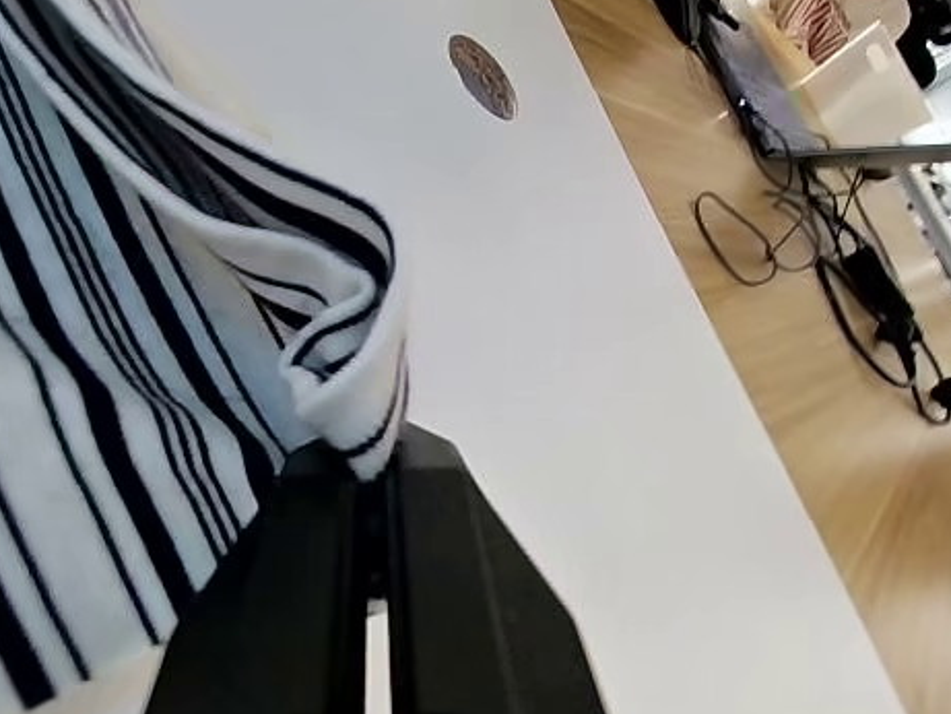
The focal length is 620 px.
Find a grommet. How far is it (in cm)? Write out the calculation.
Pixel: (479, 77)
Edges: (447, 42), (517, 112)
Size in the image = sqrt((517 - 447)^2 + (112 - 42)^2) = 99 px
Physical size ≈ 4.9 cm
Depth = focal length * physical size / size in the image = 620 * 4.9 / 99 = 30.7 cm
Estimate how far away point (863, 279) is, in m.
0.587
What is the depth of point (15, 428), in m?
0.109
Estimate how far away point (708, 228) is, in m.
0.428
